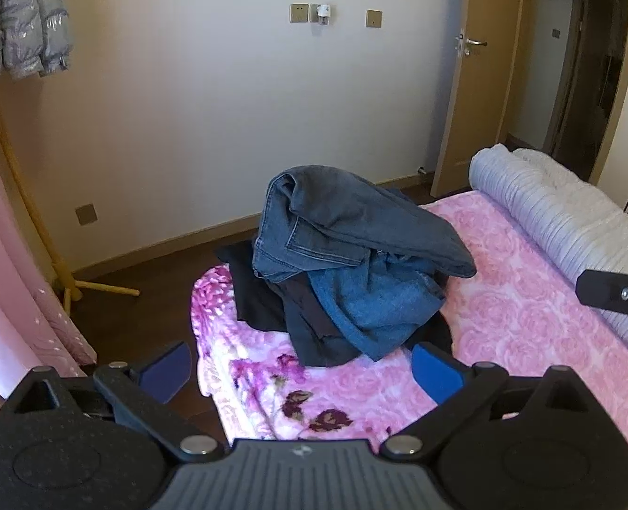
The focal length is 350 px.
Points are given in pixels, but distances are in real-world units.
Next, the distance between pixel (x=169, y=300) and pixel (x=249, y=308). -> In the real scene, pixel (x=169, y=300) and pixel (x=249, y=308) are separated by 95.9 cm, point to point.
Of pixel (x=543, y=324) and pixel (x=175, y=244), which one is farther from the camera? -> Of pixel (x=175, y=244) and pixel (x=543, y=324), the more remote from the camera is pixel (x=175, y=244).
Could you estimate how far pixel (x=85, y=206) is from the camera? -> The range from the camera to pixel (x=85, y=206) is 115.7 cm.
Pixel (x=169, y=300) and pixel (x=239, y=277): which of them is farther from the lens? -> As for pixel (x=169, y=300) and pixel (x=239, y=277), the farther away is pixel (x=169, y=300).
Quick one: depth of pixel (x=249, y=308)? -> The distance from the camera to pixel (x=249, y=308) is 49.0 cm.
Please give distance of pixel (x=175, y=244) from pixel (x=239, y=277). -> The estimated distance from pixel (x=239, y=277) to pixel (x=175, y=244) is 107.9 cm.
